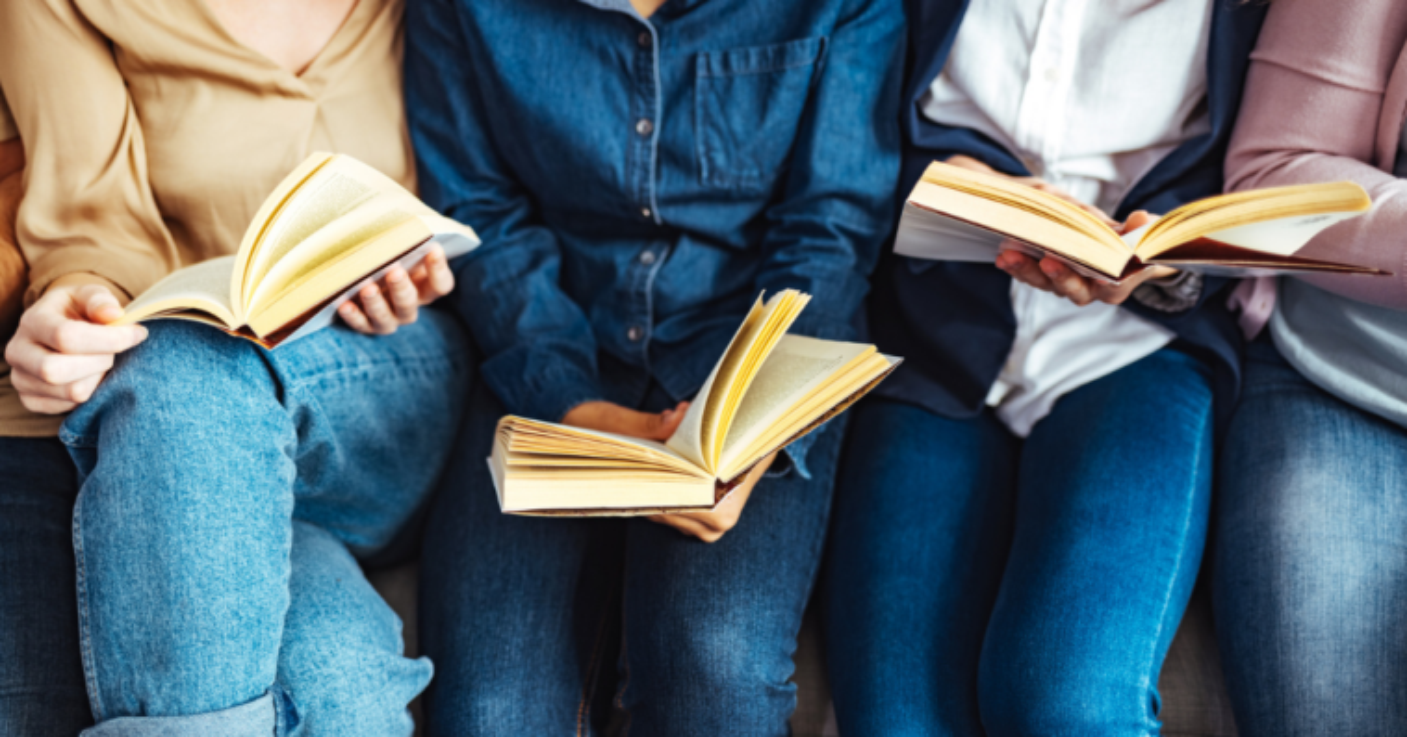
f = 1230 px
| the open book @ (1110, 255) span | 0.270 m |
